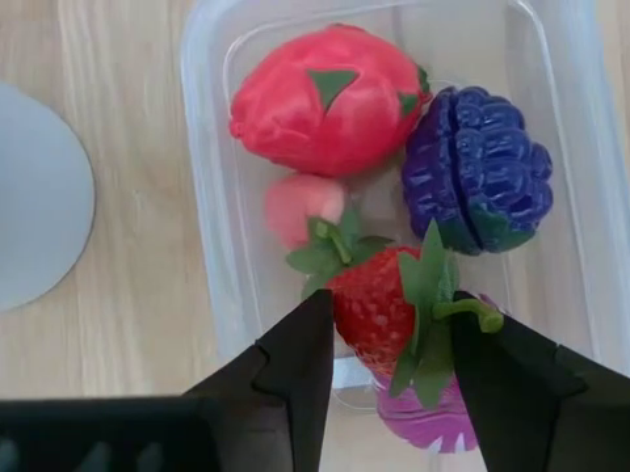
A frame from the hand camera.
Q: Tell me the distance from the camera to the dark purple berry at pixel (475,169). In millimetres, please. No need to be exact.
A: 126 mm.
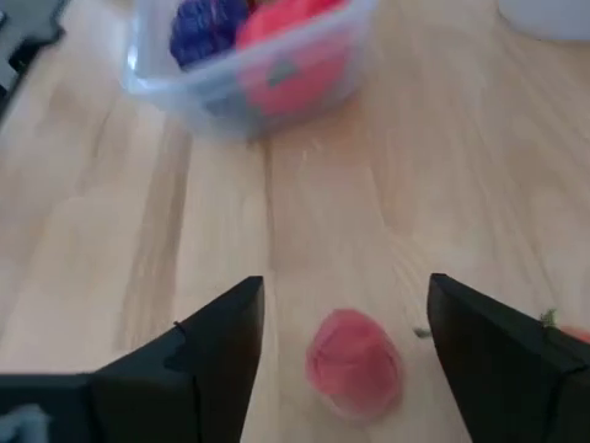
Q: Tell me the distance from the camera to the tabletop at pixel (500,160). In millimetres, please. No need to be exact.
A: 154 mm.
